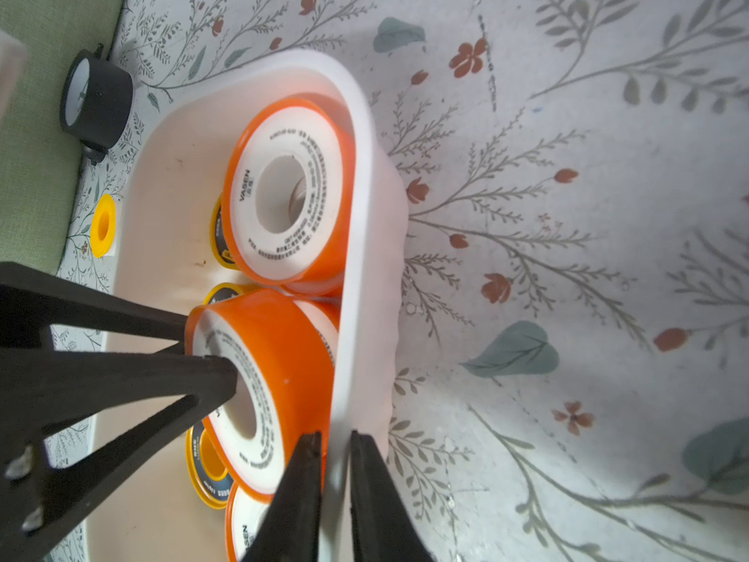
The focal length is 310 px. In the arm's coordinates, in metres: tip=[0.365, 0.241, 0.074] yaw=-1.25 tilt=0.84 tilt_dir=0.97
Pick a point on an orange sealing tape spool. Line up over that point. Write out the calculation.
Orange sealing tape spool: at (293, 151)
Spot straight below the gripper: (336, 454)
Offset right in the picture ≈ -0.025 m
Offset up in the picture ≈ 0.102 m
Picture right, in the arm's axes = (cos(yaw), sin(yaw)) = (cos(-1.25), sin(-1.25)) = (0.315, -0.949)
Picture up, in the arm's axes = (-sin(yaw), cos(yaw)) = (0.949, 0.315)
Move = offset right × picture right + offset up × picture up = -0.025 × (0.315, -0.949) + 0.102 × (0.949, 0.315) = (0.089, 0.056) m
Goal = tip + move = (0.365, 0.241) + (0.089, 0.056) = (0.454, 0.297) m
Length of the move = √(0.089² + 0.056²) = 0.105 m
Lined up to begin with (within 0.02 m)? 0.105 ≥ 0.02, so no
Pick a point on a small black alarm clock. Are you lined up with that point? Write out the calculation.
Small black alarm clock: at (96, 98)
Spot straight below the gripper: (336, 454)
Offset right in the picture ≈ -0.316 m
Offset up in the picture ≈ 0.257 m
Picture right, in the arm's axes = (cos(yaw), sin(yaw)) = (cos(-1.25), sin(-1.25)) = (0.315, -0.949)
Picture up, in the arm's axes = (-sin(yaw), cos(yaw)) = (0.949, 0.315)
Move = offset right × picture right + offset up × picture up = -0.316 × (0.315, -0.949) + 0.257 × (0.949, 0.315) = (0.144, 0.381) m
Goal = tip + move = (0.365, 0.241) + (0.144, 0.381) = (0.509, 0.622) m
Length of the move = √(0.144² + 0.381²) = 0.407 m
Lined up (within 0.02 m)? 0.407 ≥ 0.02, so no
